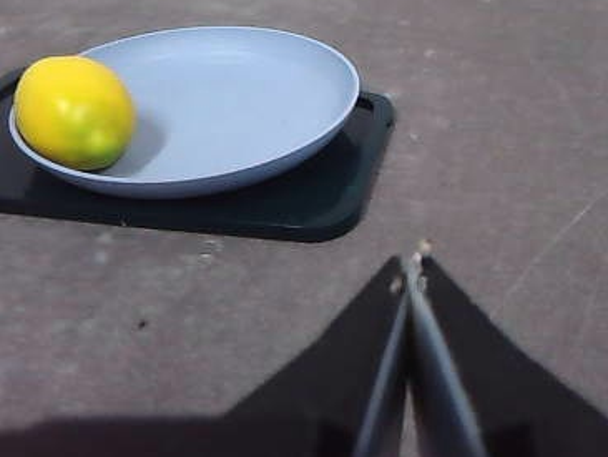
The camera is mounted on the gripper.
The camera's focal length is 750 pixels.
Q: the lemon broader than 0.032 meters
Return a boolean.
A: true
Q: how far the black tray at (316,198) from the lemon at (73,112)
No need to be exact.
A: about 0.13 meters
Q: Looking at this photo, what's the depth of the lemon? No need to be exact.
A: about 0.39 meters
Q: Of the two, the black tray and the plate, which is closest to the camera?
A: the black tray
